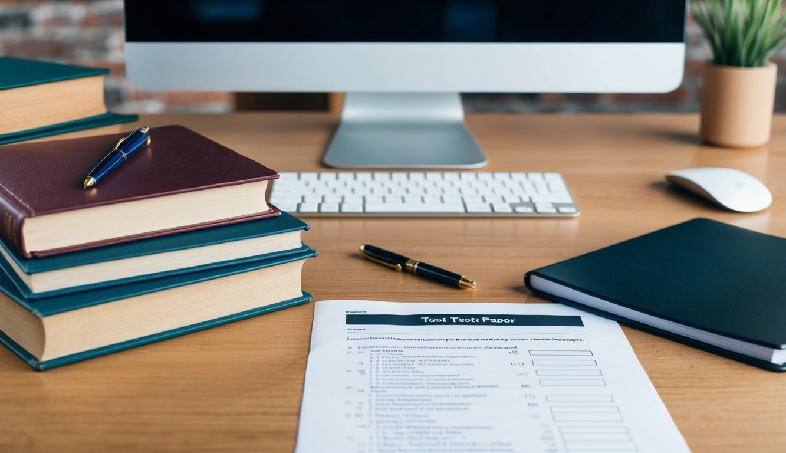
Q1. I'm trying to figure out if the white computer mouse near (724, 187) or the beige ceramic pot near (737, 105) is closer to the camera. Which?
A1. The white computer mouse

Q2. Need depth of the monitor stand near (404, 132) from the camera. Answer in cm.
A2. About 120.6 cm

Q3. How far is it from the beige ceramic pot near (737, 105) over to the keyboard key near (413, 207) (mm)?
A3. About 410 mm

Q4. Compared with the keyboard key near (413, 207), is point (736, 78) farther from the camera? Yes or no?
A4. Yes

